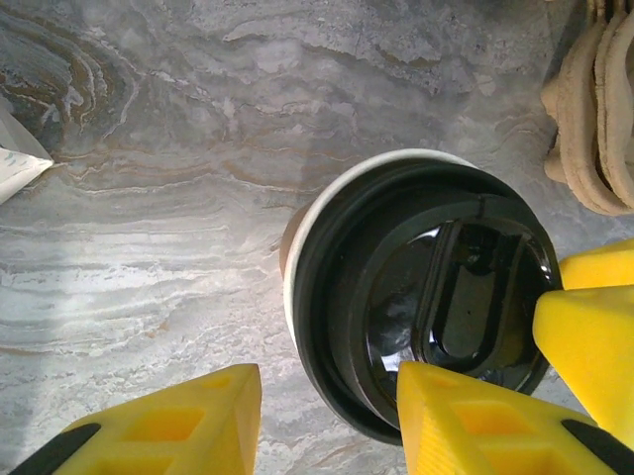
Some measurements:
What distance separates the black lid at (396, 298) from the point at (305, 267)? 0.026 metres
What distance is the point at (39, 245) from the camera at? 0.176 metres
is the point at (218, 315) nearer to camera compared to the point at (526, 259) No
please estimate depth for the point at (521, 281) 0.112 metres
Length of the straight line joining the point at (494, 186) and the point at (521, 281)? 0.029 metres
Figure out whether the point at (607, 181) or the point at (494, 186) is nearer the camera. The point at (494, 186)
